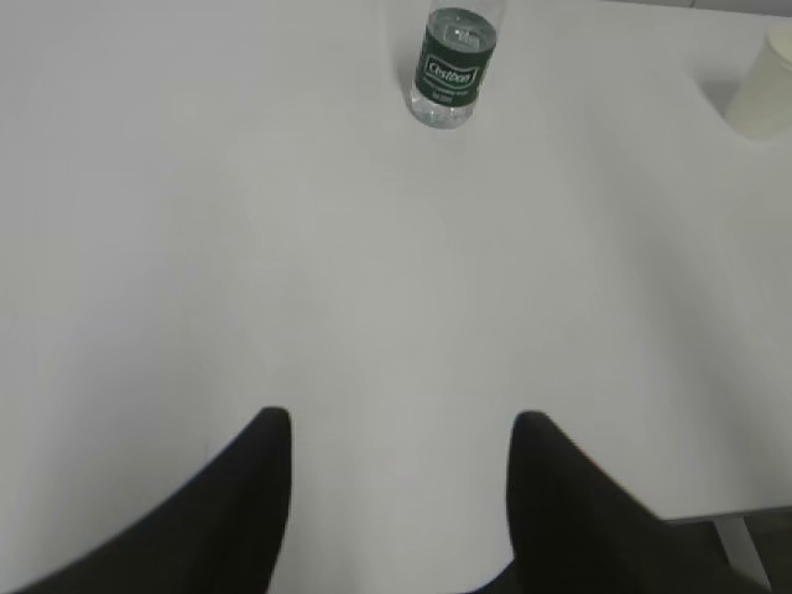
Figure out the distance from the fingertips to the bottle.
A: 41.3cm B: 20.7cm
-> A
